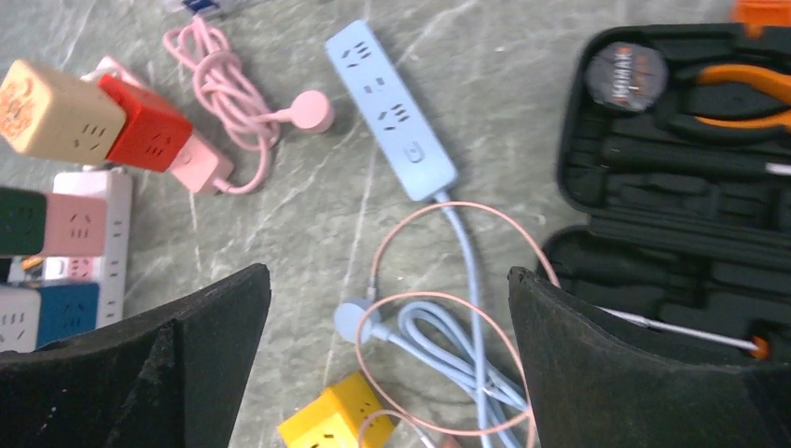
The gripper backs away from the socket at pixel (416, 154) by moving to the left.
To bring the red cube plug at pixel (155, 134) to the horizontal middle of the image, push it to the right.
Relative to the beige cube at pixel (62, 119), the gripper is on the right.
